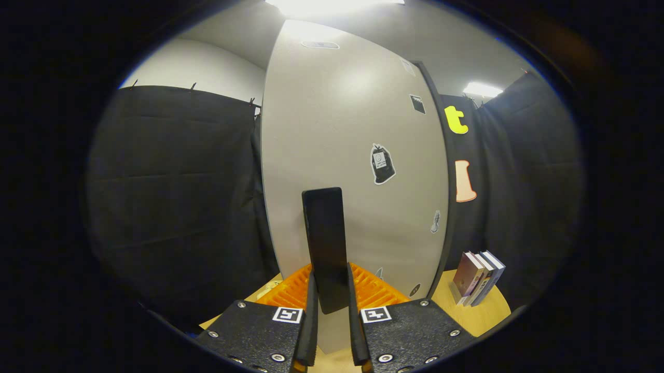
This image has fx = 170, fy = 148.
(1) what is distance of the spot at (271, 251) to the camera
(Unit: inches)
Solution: Roughly 41.5 in.
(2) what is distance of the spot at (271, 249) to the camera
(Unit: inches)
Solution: Roughly 41.6 in.
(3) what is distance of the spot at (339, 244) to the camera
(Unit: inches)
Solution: Roughly 5.5 in.
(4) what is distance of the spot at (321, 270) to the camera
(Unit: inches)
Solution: Roughly 5.1 in.
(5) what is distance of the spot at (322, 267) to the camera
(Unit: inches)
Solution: Roughly 5.1 in.
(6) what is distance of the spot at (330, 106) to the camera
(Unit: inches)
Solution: Roughly 6.3 in.
